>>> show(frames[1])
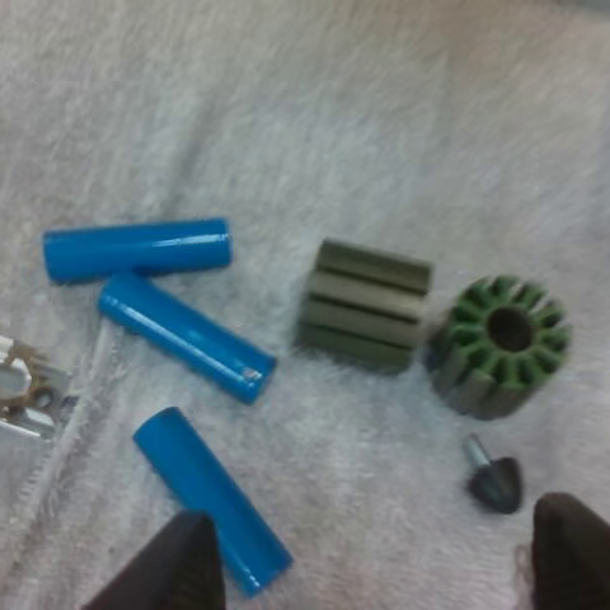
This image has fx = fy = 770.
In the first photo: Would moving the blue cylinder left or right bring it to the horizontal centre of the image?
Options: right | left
right

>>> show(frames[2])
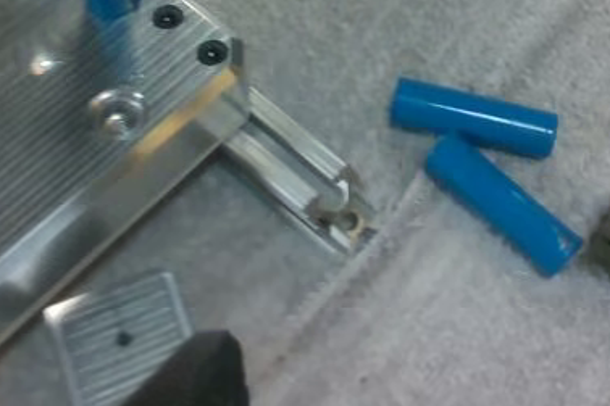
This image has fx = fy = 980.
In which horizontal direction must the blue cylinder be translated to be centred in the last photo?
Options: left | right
left

